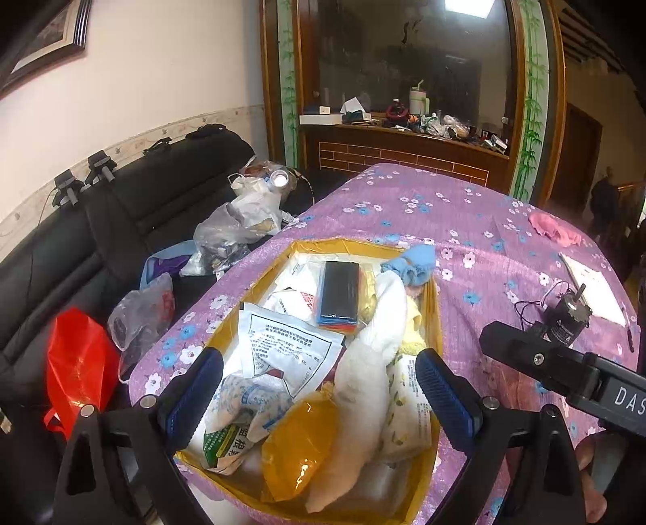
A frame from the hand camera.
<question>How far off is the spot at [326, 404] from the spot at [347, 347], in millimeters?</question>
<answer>About 52 millimeters.</answer>
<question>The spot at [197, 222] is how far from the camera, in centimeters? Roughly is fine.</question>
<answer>About 100 centimeters from the camera.</answer>
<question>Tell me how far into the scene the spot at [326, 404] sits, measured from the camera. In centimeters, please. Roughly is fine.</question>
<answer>It's 13 centimeters away.</answer>
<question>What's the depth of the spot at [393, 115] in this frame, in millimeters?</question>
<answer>Depth: 1095 millimeters.</answer>
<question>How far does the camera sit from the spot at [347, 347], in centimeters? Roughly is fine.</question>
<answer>Roughly 17 centimeters.</answer>
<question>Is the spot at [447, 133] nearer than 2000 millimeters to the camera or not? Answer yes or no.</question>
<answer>yes</answer>
